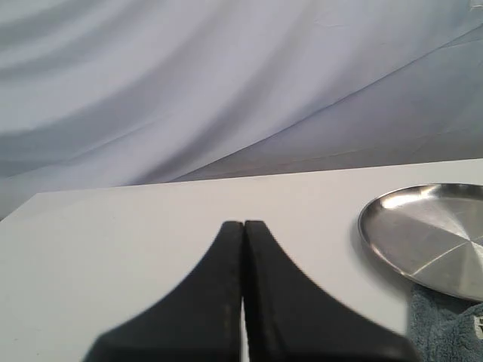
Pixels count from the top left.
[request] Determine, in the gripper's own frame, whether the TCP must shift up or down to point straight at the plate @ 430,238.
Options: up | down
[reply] down
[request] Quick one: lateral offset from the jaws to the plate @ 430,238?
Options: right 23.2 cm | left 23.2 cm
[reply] right 23.2 cm
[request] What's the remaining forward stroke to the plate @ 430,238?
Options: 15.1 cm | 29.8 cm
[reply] 29.8 cm
